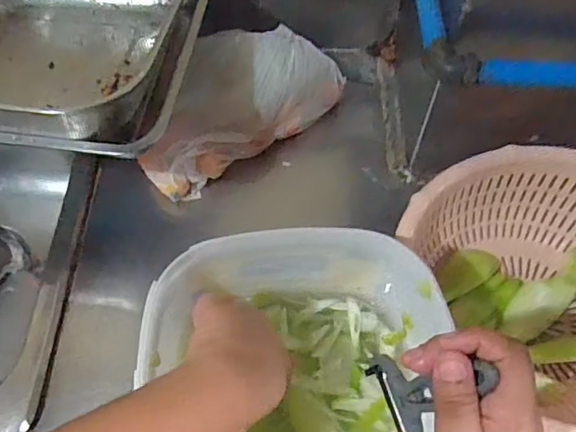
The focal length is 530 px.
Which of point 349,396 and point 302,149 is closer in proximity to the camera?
point 349,396

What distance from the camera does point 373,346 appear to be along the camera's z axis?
468mm

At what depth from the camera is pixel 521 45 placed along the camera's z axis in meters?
0.49

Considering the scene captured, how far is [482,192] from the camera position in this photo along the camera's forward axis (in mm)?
573

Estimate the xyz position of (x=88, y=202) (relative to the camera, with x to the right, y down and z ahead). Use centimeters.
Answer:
(-23.8, -1.6, 61.4)

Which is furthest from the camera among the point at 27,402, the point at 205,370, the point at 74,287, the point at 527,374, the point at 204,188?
the point at 204,188

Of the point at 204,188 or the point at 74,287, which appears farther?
the point at 204,188

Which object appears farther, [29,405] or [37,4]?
[37,4]

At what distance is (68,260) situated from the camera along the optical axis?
0.58m

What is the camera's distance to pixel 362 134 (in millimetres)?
698

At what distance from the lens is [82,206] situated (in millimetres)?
610

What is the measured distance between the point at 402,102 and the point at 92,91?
0.39 metres

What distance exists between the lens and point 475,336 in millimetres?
283

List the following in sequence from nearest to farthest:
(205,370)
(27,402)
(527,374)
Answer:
(527,374)
(205,370)
(27,402)

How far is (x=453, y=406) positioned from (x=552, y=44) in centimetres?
34.5

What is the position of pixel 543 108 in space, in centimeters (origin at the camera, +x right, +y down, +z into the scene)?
(26.9, -11.1, 62.1)

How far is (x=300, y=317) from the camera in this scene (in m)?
0.48

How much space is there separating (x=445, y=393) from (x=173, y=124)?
0.42 metres

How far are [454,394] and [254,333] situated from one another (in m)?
0.14

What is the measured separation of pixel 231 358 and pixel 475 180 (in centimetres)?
34.3

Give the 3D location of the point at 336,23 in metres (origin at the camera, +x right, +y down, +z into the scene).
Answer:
(0.061, -0.257, 0.764)

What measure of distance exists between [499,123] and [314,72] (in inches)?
8.29

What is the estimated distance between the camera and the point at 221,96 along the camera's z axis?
606 mm
